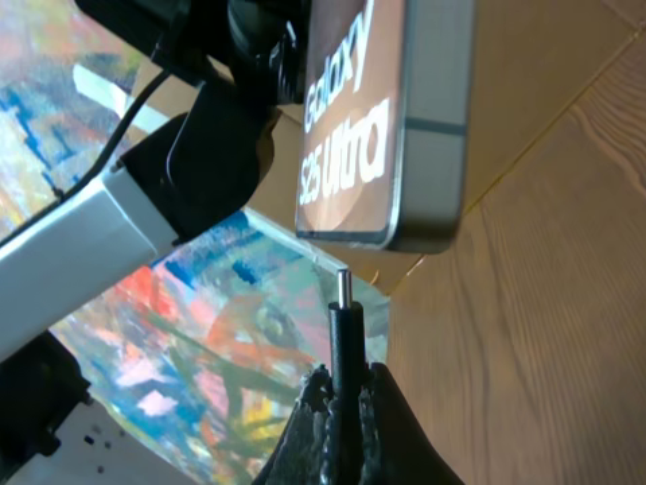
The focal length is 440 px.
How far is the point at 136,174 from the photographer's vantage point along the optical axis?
22.3cm

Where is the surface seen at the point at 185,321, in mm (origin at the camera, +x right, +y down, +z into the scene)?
(-329, 188, 1056)

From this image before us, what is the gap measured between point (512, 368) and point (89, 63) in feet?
2.60

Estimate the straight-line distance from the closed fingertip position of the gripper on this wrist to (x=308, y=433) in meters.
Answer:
0.03

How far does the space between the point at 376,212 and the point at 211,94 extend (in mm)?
176

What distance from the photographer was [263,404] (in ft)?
3.85

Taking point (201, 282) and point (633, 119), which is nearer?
point (633, 119)

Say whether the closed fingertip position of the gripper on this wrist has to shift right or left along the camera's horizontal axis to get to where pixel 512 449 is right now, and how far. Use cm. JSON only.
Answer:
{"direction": "right", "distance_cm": 17.0}

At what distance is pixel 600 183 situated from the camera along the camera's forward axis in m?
0.47

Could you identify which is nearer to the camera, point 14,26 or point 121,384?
point 14,26

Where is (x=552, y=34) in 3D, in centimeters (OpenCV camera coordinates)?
(31.8, -28.8, 58.7)

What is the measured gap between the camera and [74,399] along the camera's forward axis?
330 millimetres

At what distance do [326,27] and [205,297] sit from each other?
3.149 ft

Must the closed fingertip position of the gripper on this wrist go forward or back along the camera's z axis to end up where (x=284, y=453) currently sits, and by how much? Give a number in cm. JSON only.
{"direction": "back", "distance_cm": 3.1}

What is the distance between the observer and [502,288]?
0.54 meters

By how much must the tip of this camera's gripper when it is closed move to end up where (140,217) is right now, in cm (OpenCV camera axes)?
(-9.8, -4.7, 13.6)

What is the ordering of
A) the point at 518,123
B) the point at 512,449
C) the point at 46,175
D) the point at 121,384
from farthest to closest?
the point at 121,384, the point at 46,175, the point at 518,123, the point at 512,449

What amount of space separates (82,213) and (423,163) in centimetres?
22.8

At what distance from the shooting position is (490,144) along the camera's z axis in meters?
0.69

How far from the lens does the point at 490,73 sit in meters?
0.63

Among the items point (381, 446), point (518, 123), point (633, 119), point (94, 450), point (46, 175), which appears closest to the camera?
point (381, 446)

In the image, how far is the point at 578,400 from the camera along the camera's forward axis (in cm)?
35.7

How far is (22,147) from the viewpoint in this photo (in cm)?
85.9

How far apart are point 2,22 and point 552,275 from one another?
0.92m

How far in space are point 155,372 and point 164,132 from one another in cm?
110.9

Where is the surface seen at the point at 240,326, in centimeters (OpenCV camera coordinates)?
(-19.3, 19.7, 103.4)

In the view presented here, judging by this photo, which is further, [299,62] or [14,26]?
[14,26]
